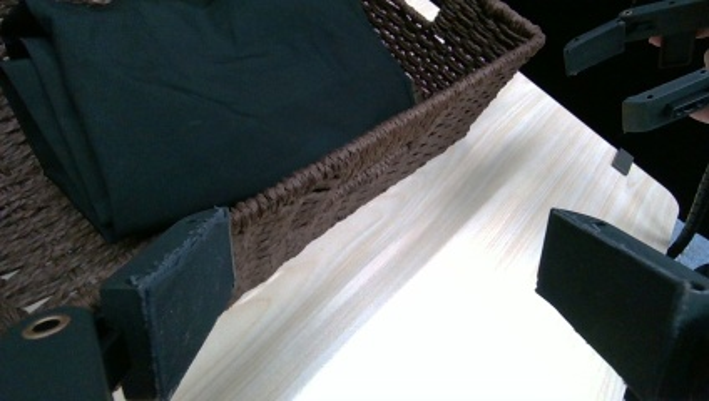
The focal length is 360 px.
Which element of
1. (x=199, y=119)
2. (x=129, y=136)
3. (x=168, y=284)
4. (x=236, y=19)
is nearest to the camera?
(x=168, y=284)

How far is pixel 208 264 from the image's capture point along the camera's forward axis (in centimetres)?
8.0

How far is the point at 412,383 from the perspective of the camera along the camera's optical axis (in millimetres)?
239

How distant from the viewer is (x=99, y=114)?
0.182 m

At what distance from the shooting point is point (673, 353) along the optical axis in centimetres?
5.8

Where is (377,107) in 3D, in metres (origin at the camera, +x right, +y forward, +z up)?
(0.019, 0.306, 0.078)

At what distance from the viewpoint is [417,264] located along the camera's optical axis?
288 millimetres

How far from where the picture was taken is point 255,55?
0.945ft

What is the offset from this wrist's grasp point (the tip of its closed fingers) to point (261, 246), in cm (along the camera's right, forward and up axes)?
(-5.6, 6.6, -1.5)

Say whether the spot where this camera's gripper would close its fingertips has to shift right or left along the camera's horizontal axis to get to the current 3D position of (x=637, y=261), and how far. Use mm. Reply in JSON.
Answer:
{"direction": "right", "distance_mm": 41}

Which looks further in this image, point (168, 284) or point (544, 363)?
point (544, 363)

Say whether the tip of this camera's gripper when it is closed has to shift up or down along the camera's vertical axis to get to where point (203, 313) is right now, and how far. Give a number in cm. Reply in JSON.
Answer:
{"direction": "down", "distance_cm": 1.7}

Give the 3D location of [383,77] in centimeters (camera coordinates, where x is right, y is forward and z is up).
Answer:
(2.5, 31.6, 10.7)

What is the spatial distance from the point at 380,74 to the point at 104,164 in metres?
0.222

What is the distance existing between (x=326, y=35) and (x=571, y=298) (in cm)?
29.2

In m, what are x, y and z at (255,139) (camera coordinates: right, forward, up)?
(-0.064, 0.232, 0.039)

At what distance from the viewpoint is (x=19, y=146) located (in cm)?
23.6

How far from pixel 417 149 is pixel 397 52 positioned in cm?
16.4

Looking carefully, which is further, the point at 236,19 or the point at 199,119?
the point at 236,19

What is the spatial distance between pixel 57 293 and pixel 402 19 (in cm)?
35.8

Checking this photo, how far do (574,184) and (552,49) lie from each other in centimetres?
22.8

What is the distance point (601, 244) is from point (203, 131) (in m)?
0.204

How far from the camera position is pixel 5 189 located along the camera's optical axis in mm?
219

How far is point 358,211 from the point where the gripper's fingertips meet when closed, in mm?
185

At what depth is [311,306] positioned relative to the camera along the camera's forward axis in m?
0.247

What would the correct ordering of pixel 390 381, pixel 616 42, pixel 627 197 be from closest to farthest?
pixel 390 381 < pixel 616 42 < pixel 627 197

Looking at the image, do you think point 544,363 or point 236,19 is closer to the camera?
point 544,363
